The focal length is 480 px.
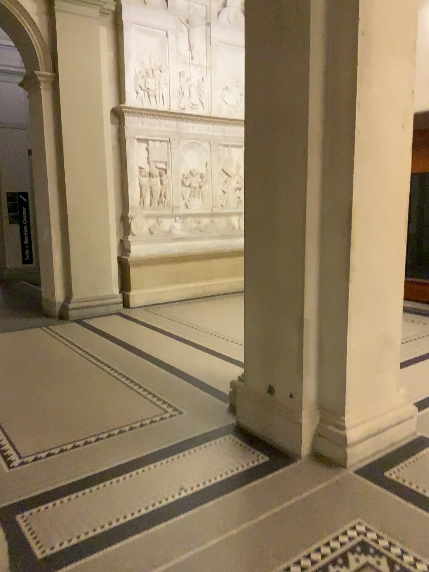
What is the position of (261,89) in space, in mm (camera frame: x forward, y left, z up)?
(2867, -287, 1143)

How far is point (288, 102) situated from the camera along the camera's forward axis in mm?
2684

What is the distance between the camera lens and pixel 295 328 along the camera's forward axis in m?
2.87

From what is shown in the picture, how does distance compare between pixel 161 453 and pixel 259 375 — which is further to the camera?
pixel 259 375

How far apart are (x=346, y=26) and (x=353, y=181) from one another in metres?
0.82

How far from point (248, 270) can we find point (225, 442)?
111 centimetres

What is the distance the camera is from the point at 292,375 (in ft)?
9.56

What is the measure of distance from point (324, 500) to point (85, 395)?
6.82 ft

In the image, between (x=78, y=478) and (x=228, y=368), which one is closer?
(x=78, y=478)

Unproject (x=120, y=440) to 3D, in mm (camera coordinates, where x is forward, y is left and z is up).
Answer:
(3068, 597, -1032)

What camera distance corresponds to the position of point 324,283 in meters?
2.88

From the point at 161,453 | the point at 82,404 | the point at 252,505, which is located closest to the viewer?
the point at 252,505

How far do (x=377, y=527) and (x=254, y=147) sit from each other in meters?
2.17

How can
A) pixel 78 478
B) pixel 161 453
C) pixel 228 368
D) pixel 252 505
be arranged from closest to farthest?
pixel 252 505 → pixel 78 478 → pixel 161 453 → pixel 228 368

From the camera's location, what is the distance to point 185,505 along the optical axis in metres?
2.41

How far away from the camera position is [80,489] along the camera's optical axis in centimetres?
255

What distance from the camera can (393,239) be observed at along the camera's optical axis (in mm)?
2965

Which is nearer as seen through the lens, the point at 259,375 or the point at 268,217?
the point at 268,217

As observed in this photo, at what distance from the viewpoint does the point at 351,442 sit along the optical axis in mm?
2814

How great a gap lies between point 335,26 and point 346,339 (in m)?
1.75

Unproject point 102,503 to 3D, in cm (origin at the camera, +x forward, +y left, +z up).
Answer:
(243, 56, -113)

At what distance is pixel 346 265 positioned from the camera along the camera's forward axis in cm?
276

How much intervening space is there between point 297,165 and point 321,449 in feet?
5.48
